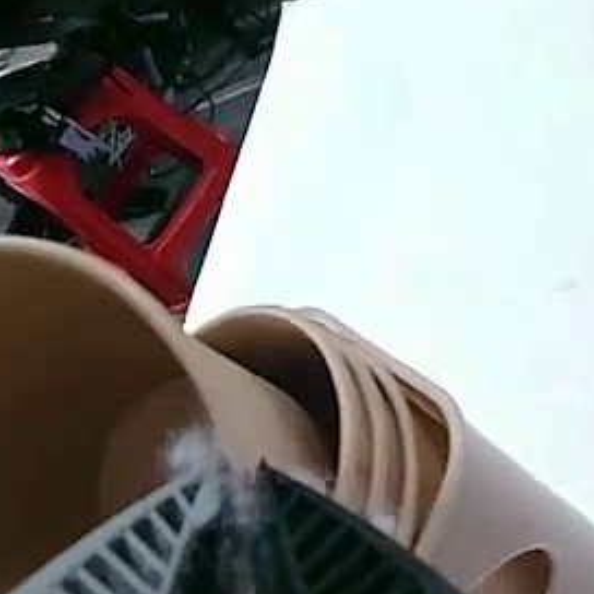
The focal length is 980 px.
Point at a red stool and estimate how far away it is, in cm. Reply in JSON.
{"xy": [44, 175], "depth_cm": 172.1}
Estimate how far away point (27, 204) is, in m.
2.40
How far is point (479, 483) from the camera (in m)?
0.19
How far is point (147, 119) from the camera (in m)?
1.82
